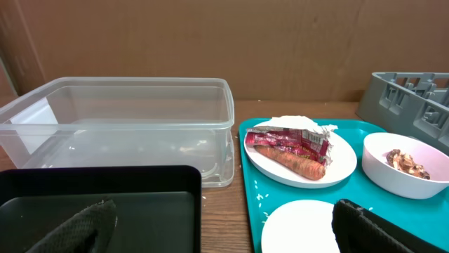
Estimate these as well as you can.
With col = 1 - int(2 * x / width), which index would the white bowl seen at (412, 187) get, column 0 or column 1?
Column 0
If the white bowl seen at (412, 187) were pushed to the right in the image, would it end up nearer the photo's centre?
No
